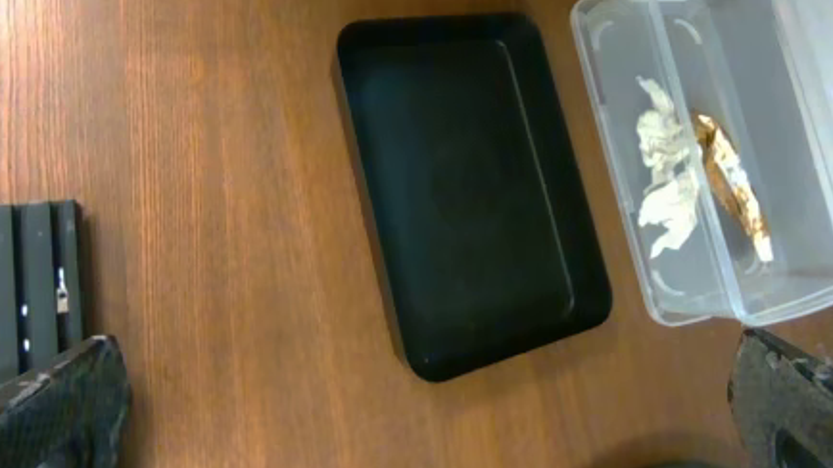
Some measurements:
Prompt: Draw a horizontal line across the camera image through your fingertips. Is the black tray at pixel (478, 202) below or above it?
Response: above

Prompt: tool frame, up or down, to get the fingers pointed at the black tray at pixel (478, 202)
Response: down

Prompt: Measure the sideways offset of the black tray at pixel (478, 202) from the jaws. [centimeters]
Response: 3.5 centimeters to the right

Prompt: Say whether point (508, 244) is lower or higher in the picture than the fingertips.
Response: higher

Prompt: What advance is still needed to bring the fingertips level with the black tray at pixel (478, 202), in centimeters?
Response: roughly 37.3 centimeters

